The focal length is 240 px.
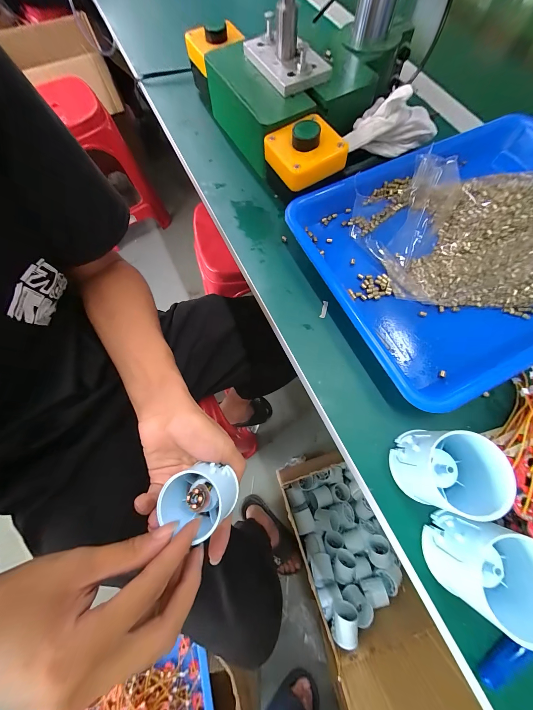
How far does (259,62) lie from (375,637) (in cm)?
100.0

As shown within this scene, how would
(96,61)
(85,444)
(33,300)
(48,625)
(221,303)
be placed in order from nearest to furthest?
(48,625), (33,300), (85,444), (221,303), (96,61)

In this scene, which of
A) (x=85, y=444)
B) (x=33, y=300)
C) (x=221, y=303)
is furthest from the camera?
(x=221, y=303)

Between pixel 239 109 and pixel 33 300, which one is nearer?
pixel 33 300

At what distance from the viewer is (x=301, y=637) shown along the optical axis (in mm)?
701

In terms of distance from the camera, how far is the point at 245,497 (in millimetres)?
830

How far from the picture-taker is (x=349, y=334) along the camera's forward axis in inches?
9.28

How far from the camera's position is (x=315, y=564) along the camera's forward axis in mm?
626

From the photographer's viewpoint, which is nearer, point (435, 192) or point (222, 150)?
point (435, 192)

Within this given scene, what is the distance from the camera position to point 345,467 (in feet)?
2.712

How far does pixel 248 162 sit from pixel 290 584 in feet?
3.544

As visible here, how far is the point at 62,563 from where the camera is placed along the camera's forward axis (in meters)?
0.147

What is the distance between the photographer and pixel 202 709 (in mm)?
415

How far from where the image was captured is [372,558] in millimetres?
662

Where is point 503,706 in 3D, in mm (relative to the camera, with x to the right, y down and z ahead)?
(146, 217, 151)

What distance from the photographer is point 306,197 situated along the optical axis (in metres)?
0.266

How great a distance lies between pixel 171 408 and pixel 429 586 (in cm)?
24.0

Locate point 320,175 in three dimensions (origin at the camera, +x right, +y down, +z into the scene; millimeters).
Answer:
(57, -188, 256)

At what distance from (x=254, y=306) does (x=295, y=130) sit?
239 mm

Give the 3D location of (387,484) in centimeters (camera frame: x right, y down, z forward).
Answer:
(9.7, 10.4, 19.6)

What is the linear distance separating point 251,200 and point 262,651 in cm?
59.9

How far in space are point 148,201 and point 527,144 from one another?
1.232 meters

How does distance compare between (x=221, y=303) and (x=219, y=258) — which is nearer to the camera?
(x=221, y=303)
